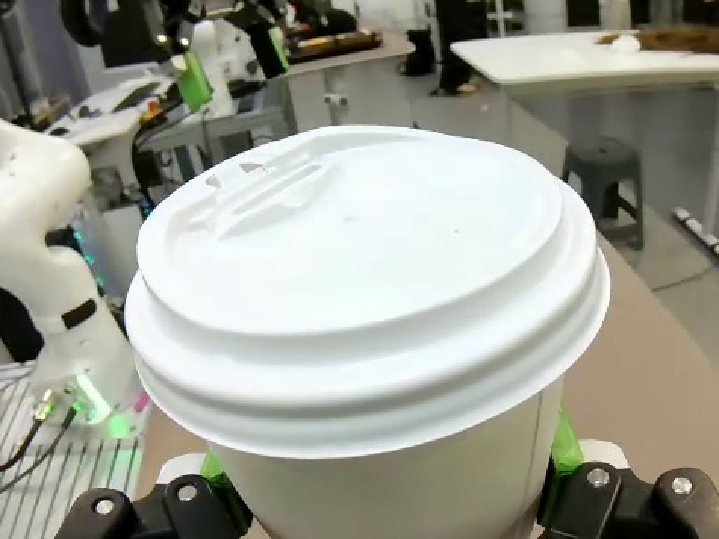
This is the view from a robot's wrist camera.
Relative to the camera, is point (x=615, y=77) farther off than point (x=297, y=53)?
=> no
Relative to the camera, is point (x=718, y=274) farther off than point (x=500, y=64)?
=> yes
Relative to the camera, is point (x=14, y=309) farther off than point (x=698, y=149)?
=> no
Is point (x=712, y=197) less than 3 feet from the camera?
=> no
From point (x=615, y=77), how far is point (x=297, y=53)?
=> 3.8 feet
